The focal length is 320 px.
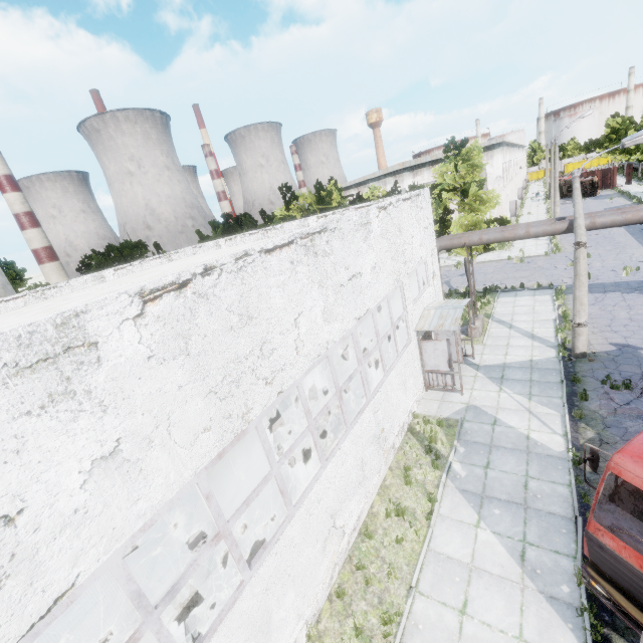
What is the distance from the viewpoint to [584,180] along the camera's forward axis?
47719mm

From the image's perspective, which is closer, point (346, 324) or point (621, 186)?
point (346, 324)

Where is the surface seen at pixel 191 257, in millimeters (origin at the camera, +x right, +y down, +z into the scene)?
(-8992, -4409, 22219)

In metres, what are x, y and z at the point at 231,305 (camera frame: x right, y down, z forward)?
(-1.49, -0.26, 5.33)

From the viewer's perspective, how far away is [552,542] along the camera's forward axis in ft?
24.4

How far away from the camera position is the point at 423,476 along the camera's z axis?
390 inches

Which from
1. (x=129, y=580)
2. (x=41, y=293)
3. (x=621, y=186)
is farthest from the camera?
(x=621, y=186)

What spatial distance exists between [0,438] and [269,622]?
572 cm

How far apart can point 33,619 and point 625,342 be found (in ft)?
62.6

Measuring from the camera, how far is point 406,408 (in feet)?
39.3

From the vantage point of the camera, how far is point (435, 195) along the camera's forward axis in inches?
813

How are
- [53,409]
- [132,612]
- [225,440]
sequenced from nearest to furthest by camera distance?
[53,409] < [225,440] < [132,612]

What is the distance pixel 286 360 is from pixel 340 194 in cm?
1979

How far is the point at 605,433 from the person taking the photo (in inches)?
383

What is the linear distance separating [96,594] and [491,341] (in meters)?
17.9

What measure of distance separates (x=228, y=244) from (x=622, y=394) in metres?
22.1

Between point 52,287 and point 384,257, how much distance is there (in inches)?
731

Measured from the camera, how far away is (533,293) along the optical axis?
20.6 metres

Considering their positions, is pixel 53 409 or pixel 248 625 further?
pixel 248 625

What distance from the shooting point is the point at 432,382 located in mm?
13930

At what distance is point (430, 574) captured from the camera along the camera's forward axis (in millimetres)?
7434

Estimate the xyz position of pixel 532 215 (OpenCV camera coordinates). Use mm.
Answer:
(30095, -15083, 45750)

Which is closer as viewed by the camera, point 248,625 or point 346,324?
point 248,625
